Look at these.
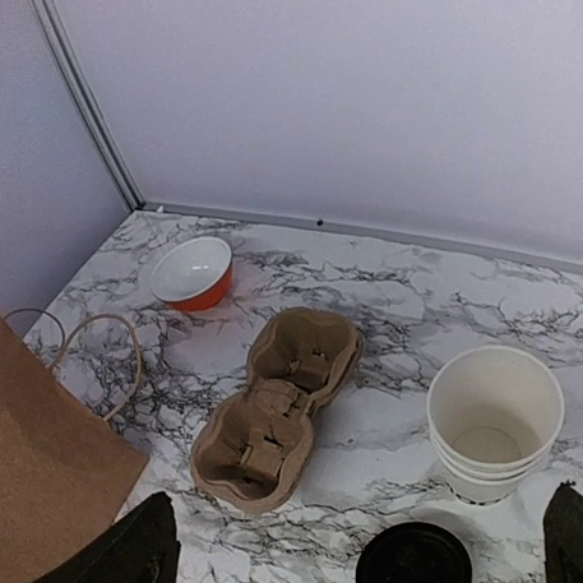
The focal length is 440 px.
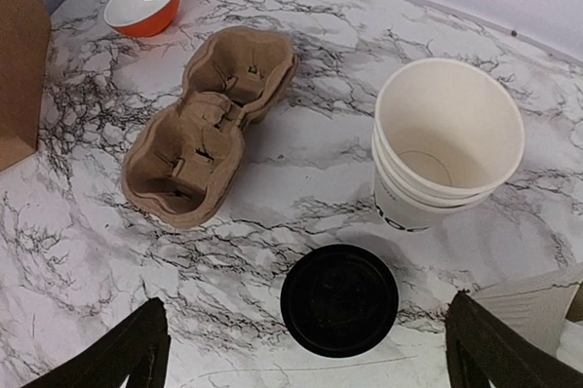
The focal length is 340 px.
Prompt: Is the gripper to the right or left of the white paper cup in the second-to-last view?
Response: Left.

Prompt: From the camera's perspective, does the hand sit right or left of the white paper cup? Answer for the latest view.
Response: Left.

